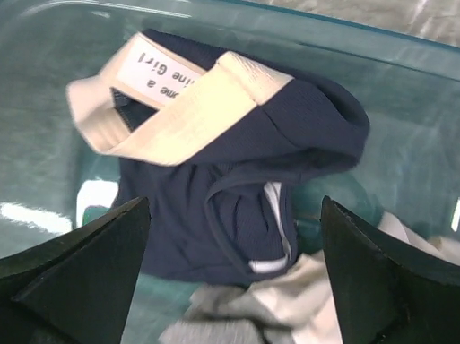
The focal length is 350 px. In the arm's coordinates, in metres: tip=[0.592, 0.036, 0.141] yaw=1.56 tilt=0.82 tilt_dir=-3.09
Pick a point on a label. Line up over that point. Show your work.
Label: at (151, 73)
Spot straight below the gripper: (247, 184)
Error right in the picture ≈ -0.053 m
Error up in the picture ≈ 0.067 m
Picture right, in the arm's axes = (cos(yaw), sin(yaw)) = (cos(1.56), sin(1.56)) = (0.011, 1.000)
Picture up, in the arm's axes = (-sin(yaw), cos(yaw)) = (-1.000, 0.011)
Move = error right · picture right + error up · picture up = -0.053 · (0.011, 1.000) + 0.067 · (-1.000, 0.011) = (-0.068, -0.052) m
Target = tip + move = (0.592, 0.036) + (-0.068, -0.052) = (0.524, -0.016) m
Length of the move = √((-0.068)² + (-0.052)²) = 0.086 m
Lined up before moving (within 0.02 m)? 0.086 ≥ 0.02, so no
